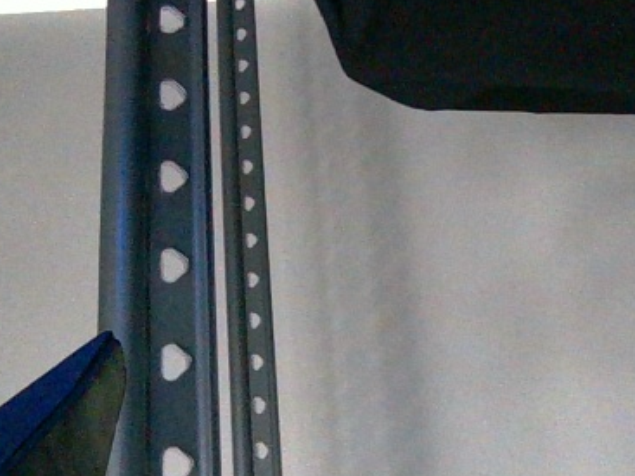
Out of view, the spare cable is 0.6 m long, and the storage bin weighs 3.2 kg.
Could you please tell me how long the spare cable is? 0.6 m
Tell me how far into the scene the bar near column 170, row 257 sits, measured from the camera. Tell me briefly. 390 mm.
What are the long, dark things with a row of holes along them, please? Perforated metal rails or bars
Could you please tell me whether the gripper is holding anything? No, the gripper doesn't appear to be holding anything.
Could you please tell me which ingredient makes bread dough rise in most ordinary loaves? Yeast
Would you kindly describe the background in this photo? The background is a plain, pale grey surface with soft shadows on it.
